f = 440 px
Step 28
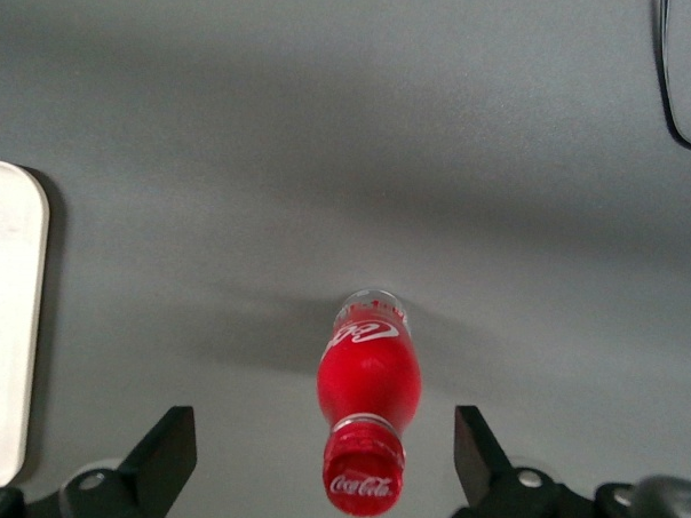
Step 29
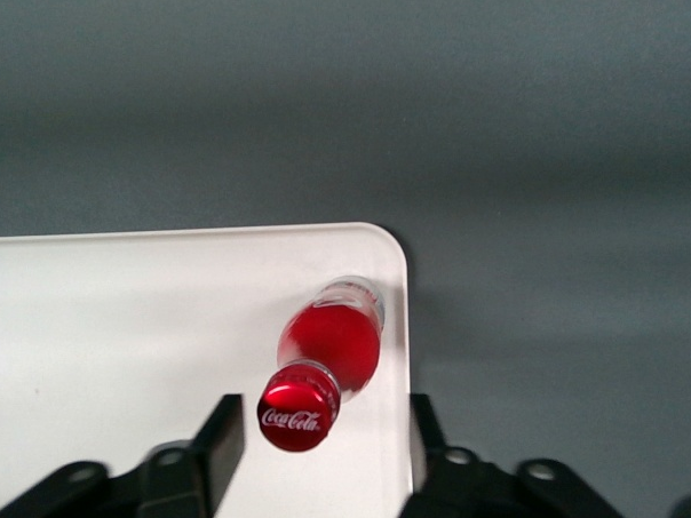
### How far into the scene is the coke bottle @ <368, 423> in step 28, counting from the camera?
15.0 cm.

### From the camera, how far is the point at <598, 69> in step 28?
28.9 cm.

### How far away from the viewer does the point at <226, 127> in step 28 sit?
30.7 cm.

